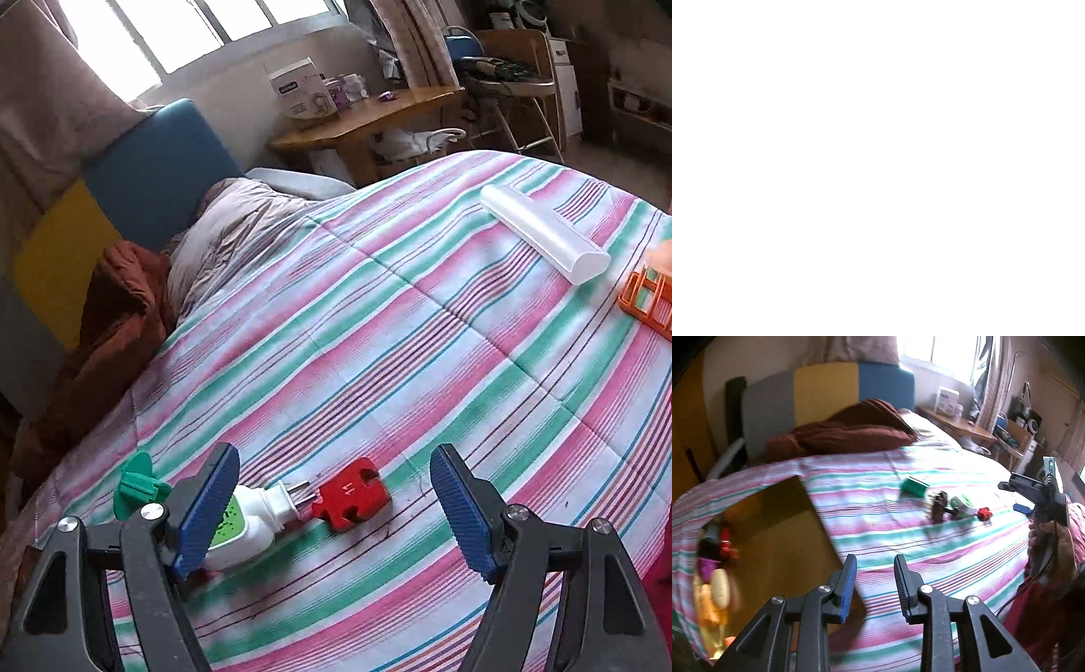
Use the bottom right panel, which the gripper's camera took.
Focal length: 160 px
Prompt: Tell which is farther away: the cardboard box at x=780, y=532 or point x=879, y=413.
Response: point x=879, y=413

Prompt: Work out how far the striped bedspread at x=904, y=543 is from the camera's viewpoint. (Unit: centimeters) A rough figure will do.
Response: about 27 centimeters

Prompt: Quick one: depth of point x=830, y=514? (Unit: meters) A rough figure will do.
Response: about 0.29 meters

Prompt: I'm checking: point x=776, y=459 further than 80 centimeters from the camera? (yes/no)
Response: no

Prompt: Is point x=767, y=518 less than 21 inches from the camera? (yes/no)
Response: yes

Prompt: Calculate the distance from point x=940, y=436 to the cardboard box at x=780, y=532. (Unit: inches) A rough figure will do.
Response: about 28 inches

